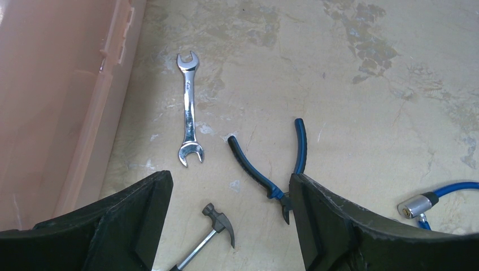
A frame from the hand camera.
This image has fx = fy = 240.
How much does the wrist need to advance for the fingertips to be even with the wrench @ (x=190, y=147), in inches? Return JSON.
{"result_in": 5.5}
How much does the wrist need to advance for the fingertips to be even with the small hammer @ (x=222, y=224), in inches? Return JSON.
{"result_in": 1.9}
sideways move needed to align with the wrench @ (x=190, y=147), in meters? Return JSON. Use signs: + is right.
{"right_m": -0.066}
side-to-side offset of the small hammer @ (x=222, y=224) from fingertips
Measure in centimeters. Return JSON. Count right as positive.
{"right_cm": -2.0}
